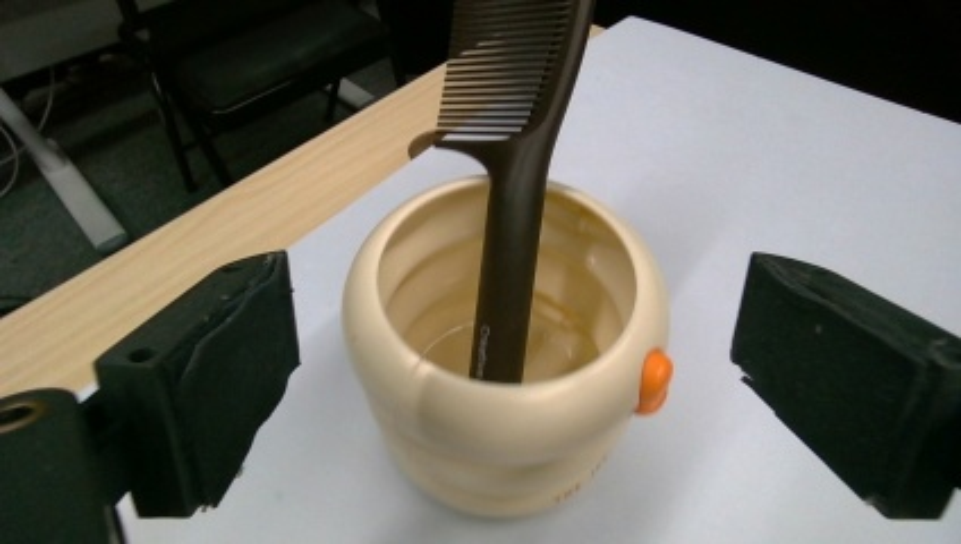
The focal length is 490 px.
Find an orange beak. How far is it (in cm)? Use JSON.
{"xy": [653, 381], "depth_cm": 13.4}
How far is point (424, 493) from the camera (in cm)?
20.1
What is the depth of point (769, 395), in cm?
8.9
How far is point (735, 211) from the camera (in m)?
0.30
